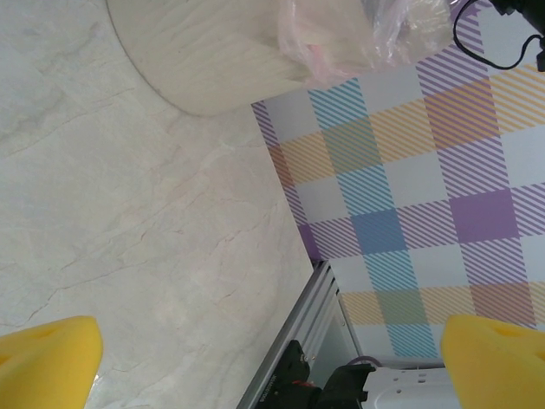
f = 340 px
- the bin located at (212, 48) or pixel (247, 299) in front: bin located at (212, 48)
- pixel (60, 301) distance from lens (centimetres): 26.7
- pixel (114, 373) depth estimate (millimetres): 295
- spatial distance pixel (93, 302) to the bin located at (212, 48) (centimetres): 26.1
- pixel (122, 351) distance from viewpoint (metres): 0.303
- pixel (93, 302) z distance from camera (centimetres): 28.9
